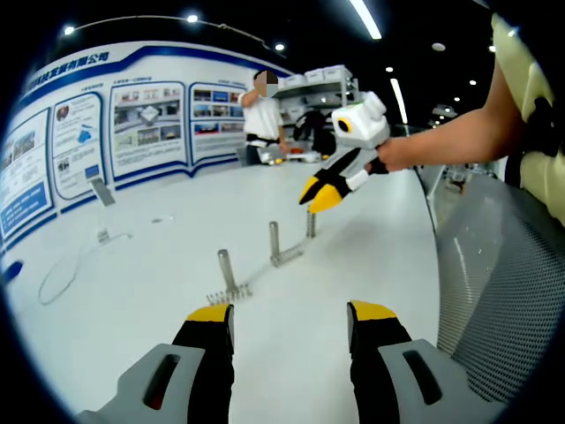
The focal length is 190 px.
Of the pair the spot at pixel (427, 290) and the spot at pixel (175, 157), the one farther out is the spot at pixel (175, 157).
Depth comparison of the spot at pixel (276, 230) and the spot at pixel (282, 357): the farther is the spot at pixel (276, 230).
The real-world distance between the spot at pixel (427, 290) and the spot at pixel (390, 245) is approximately 4.6 inches.
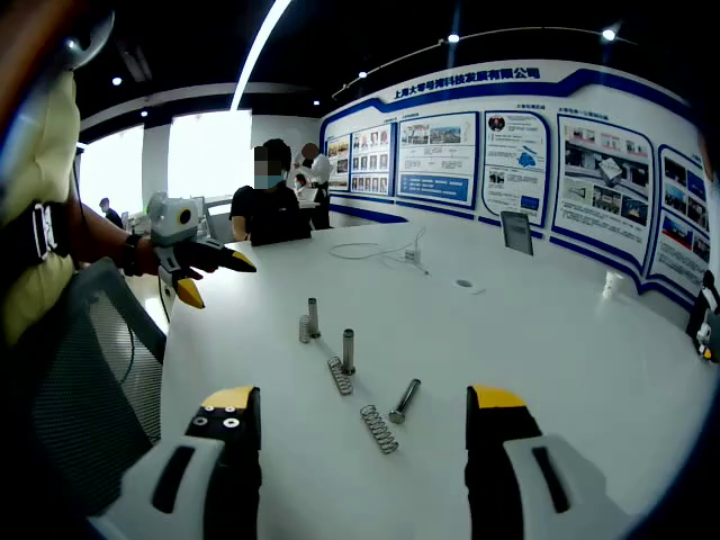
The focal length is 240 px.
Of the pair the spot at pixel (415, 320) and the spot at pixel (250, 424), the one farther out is the spot at pixel (415, 320).
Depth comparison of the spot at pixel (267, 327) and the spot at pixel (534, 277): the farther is the spot at pixel (534, 277).
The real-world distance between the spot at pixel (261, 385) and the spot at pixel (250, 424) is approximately 5.4 inches.
